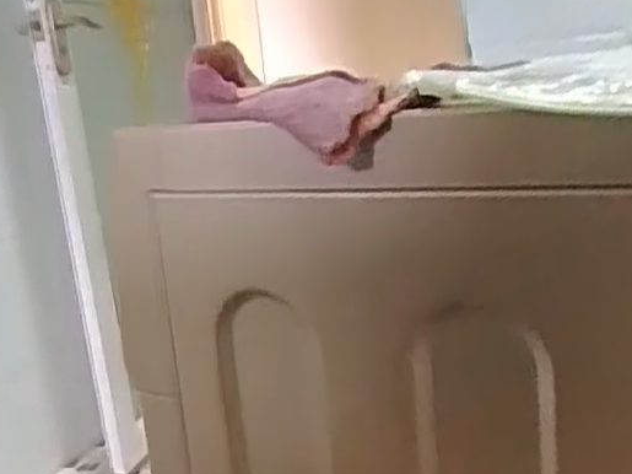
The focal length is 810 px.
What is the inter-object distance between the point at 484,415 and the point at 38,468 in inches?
62.24

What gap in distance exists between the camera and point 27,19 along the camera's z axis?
145.5cm

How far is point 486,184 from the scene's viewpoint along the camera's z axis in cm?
29.7

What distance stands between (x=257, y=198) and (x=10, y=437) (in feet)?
5.191

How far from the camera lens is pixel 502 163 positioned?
289 millimetres

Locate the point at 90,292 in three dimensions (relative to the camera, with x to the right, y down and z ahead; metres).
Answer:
(-0.611, 0.151, 2.162)

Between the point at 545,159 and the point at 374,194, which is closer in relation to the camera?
the point at 545,159

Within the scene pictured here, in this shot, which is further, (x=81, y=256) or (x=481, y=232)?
(x=81, y=256)

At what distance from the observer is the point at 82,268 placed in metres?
2.062

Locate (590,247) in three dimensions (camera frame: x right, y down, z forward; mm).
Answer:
(101, 4, 299)

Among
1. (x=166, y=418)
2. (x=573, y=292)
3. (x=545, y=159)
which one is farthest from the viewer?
(x=166, y=418)

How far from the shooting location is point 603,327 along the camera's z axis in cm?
31.7

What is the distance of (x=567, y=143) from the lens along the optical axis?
0.908 ft

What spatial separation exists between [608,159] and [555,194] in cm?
2.3

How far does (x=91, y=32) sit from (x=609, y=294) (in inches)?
59.22

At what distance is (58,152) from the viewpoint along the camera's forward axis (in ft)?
5.813

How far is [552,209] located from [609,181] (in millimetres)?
22

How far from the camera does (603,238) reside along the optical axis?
294mm

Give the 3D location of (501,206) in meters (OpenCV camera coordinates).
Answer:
(0.069, -0.011, 0.303)

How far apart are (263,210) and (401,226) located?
6.7cm

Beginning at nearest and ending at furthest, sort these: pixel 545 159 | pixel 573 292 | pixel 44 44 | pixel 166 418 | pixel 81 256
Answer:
pixel 545 159
pixel 573 292
pixel 166 418
pixel 44 44
pixel 81 256

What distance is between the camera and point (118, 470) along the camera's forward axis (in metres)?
1.736
